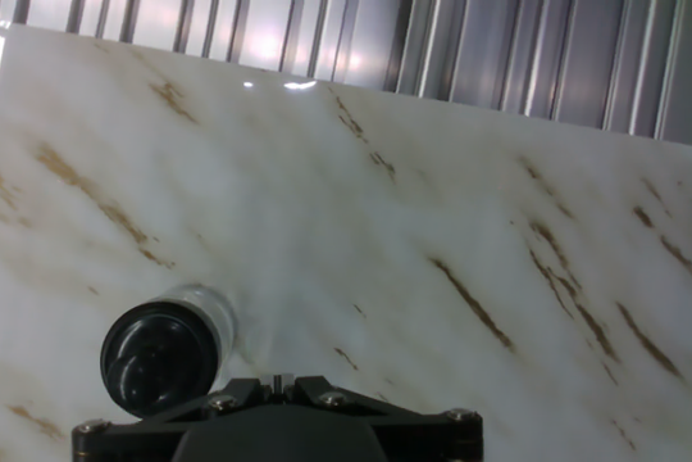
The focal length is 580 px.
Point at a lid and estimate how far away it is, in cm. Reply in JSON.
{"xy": [160, 357], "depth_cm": 29.1}
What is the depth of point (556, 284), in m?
0.43
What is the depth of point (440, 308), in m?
0.43
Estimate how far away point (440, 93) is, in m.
0.44
